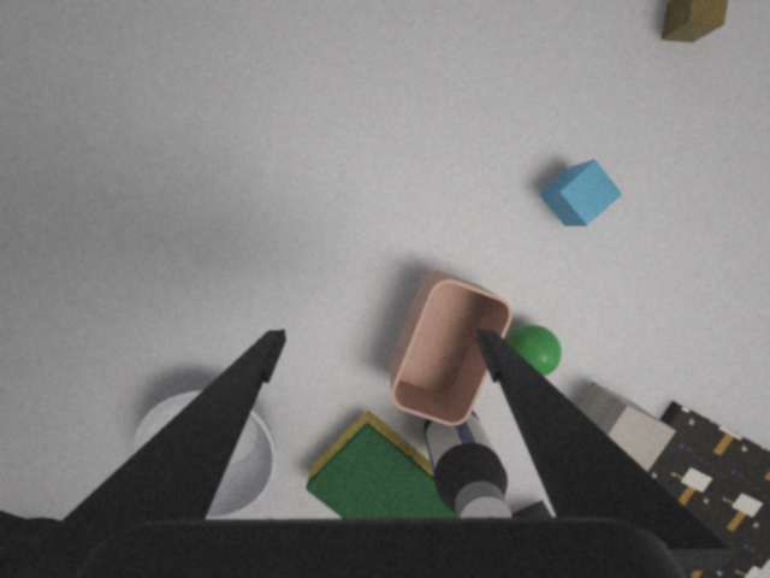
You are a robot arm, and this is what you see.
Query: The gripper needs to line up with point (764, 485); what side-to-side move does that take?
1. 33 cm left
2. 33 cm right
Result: 2.
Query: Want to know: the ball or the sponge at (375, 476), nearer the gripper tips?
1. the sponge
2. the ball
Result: 2.
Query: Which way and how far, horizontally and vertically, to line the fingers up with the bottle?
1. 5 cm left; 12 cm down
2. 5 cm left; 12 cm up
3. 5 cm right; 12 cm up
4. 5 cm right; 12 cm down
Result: 4.
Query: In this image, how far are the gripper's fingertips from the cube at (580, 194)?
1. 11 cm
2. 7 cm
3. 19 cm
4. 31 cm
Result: 3.
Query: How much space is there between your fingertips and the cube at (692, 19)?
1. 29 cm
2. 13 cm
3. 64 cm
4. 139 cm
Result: 1.
